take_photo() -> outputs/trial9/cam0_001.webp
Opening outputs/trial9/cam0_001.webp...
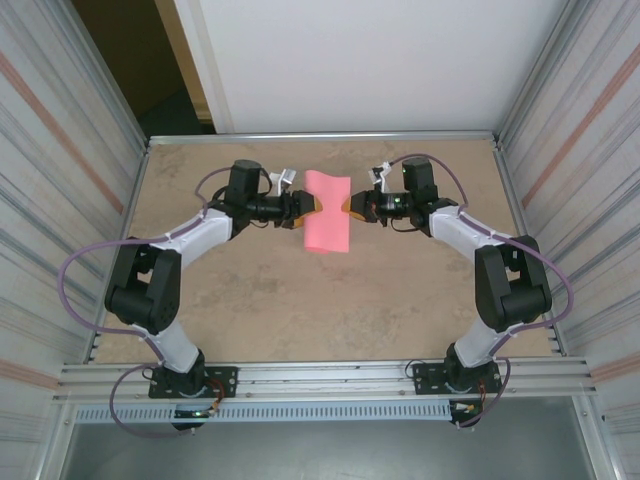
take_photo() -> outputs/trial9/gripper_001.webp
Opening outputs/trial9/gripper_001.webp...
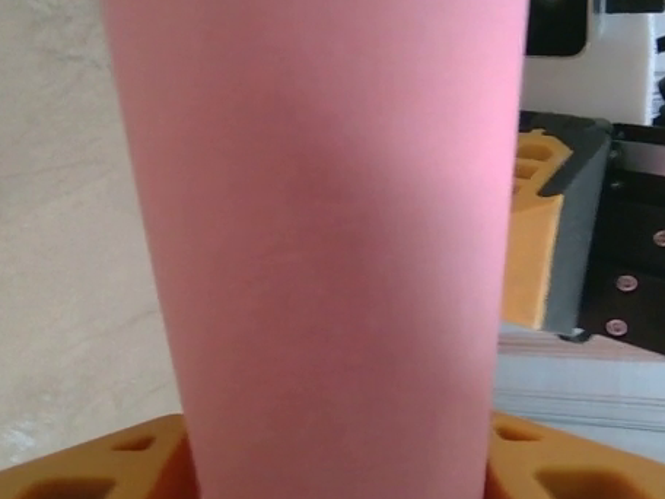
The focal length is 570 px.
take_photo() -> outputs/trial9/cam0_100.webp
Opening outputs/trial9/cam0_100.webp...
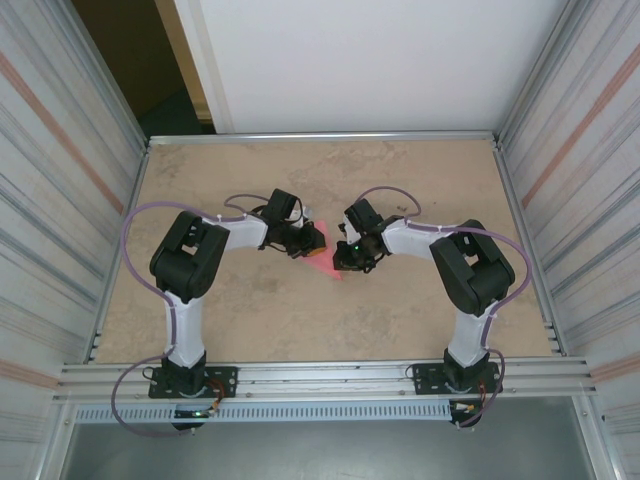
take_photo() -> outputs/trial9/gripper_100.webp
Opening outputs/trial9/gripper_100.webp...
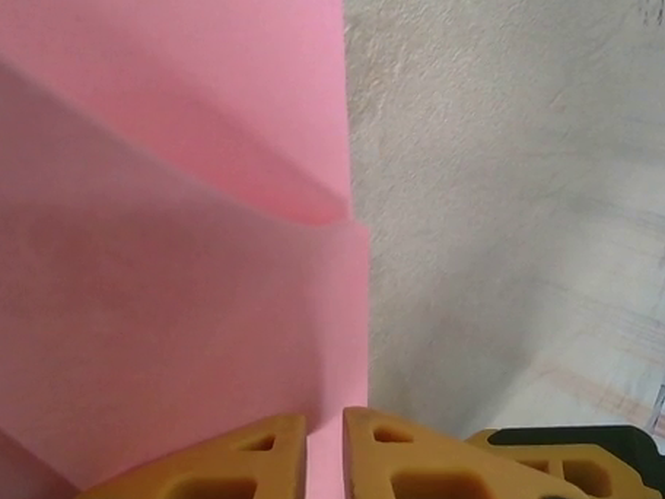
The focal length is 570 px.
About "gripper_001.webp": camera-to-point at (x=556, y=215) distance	13.6 cm.
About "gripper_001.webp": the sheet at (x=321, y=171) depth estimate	5.0 cm.
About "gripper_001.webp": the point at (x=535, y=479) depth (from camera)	7.0 cm.
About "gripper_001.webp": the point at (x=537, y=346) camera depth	75.7 cm.
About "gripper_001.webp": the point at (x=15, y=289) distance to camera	23.8 cm.
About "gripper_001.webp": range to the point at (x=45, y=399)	25.3 cm.
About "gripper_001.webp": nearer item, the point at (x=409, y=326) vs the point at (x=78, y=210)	The point at (x=409, y=326).
